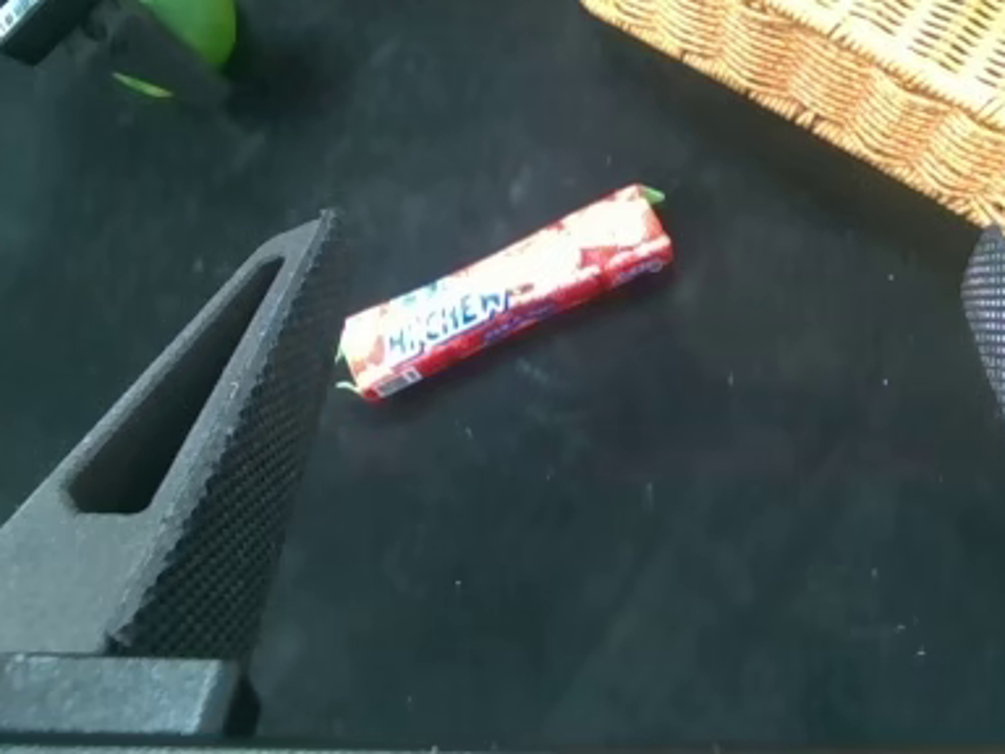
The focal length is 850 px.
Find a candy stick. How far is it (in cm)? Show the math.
Location: (509, 291)
Opposite edges: (485, 258), (520, 331)
Span in pixels = sqrt((520 - 485)^2 + (331 - 258)^2) = 81 px
Actual span ≈ 3.0 cm
Depth = focal length * actual span / span in pixels = 850 * 3.0 / 81 = 31.5 cm
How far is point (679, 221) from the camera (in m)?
0.338
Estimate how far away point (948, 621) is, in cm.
27.8
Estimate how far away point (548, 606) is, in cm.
29.0
